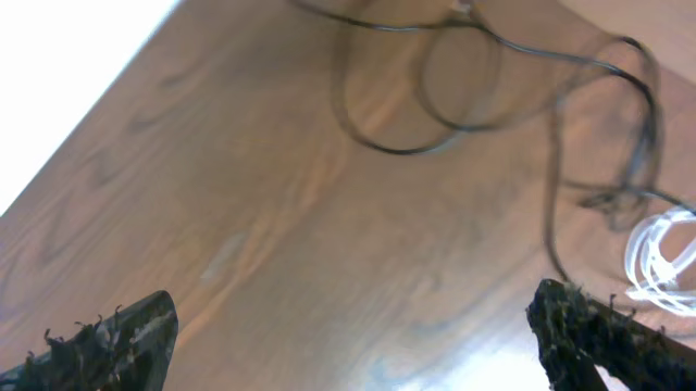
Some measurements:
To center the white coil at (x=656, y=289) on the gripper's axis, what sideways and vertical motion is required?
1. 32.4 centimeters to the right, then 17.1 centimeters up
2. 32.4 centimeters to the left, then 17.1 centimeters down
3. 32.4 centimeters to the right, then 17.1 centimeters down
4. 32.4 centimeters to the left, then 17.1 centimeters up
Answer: 3
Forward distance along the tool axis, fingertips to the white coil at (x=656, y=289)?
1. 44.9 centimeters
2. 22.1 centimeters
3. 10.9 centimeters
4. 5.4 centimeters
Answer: 2
